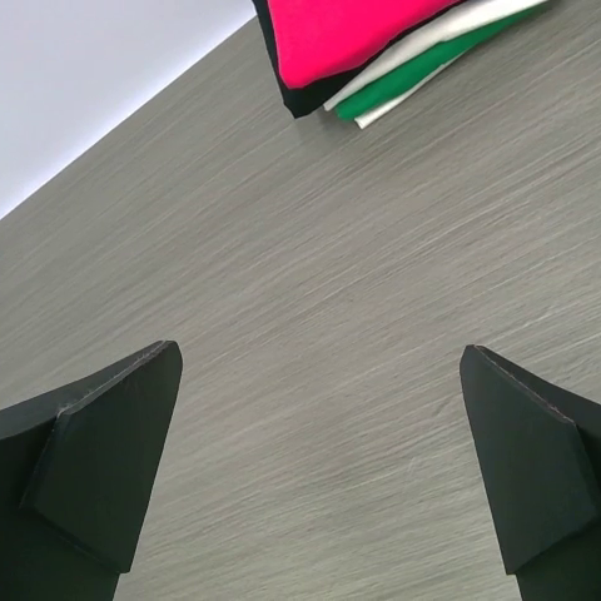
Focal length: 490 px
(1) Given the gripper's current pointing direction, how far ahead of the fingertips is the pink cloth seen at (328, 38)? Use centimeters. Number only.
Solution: 35.6
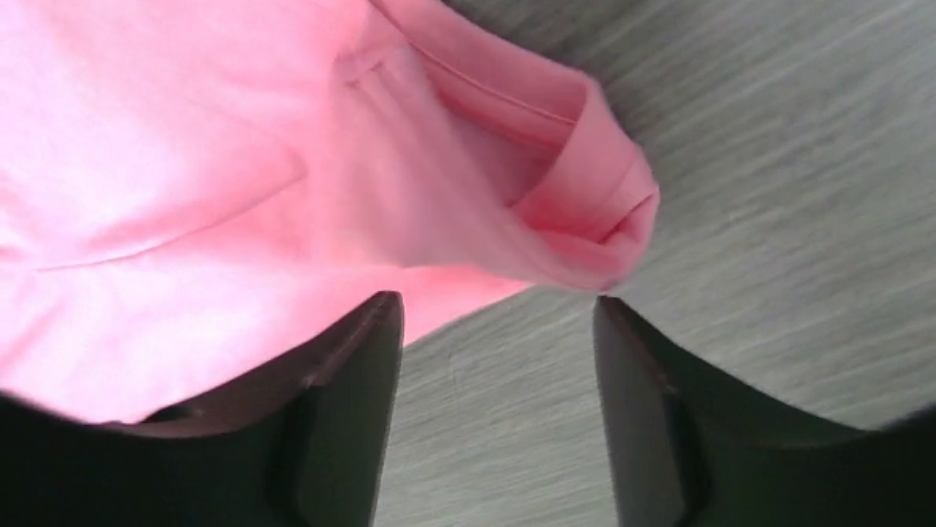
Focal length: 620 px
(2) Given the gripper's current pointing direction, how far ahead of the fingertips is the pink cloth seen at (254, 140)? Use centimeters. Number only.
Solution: 5.4
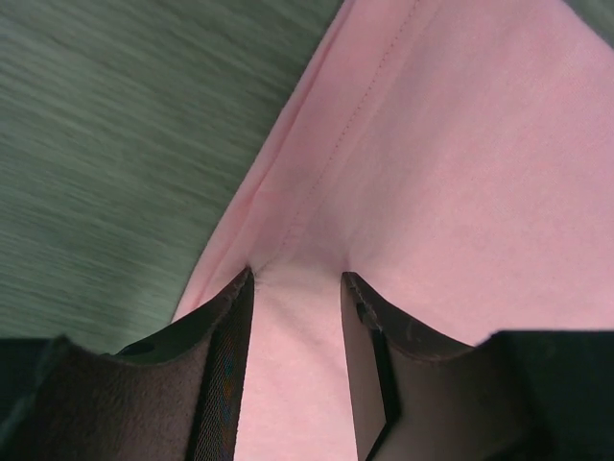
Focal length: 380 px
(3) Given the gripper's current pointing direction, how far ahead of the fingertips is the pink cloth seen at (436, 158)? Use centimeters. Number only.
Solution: 2.6
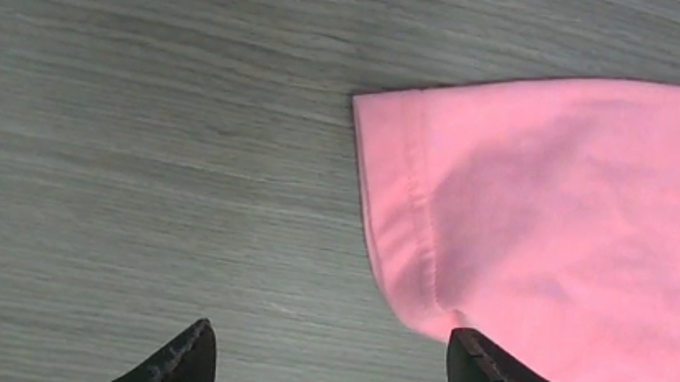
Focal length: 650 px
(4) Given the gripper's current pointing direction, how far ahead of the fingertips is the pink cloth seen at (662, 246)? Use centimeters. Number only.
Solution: 9.0
